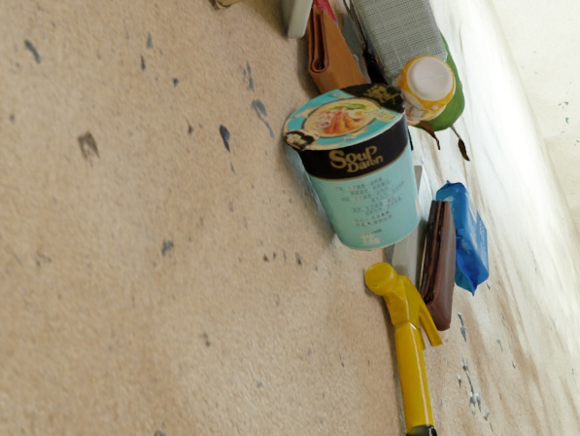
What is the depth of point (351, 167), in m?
0.730
